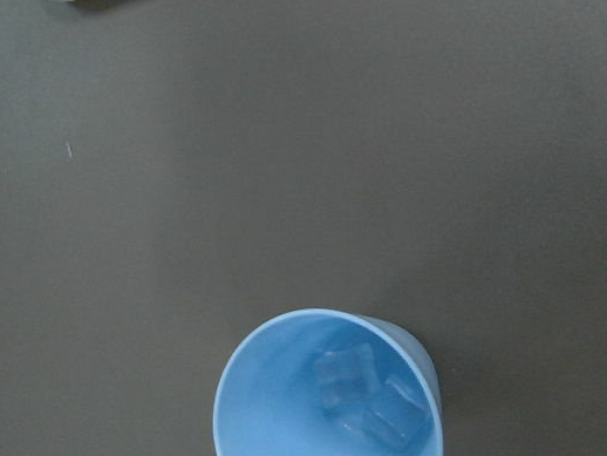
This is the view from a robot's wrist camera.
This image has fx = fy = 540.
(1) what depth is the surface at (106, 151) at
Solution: ~31.5 centimeters
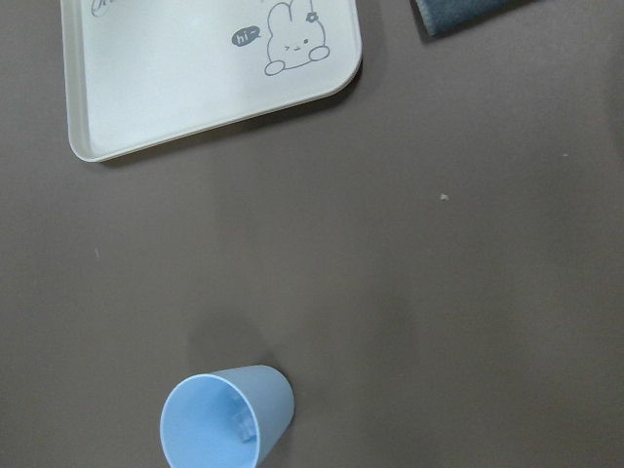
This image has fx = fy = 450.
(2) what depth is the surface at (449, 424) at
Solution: ~32.3 centimeters
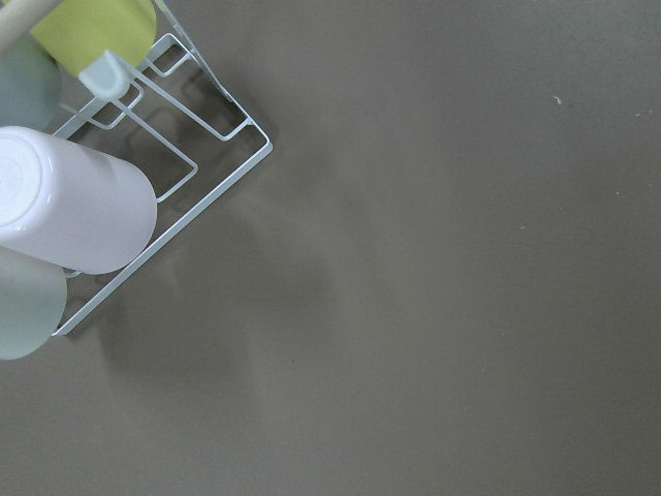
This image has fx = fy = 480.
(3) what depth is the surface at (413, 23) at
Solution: ~39.2 centimeters
